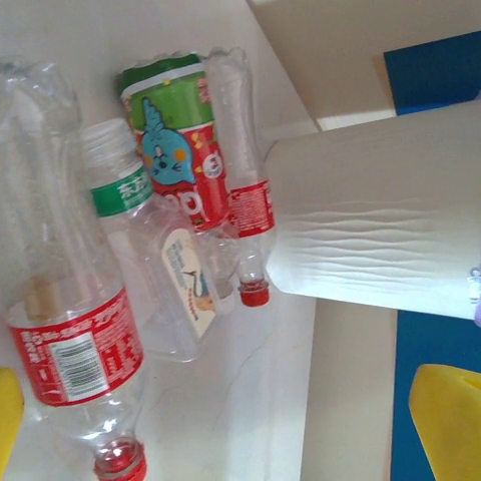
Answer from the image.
If x-coordinates increased from the right edge toward the left edge, would the green-and-red cartoon label located at (166, 104) have a lower x-coordinate than the red label located at (78, 360)?
A. yes B. no
A
Which half of the picture (left or right) would you mask so that the green-and-red cartoon label located at (166, 104) stays visible?
A. left B. right
B
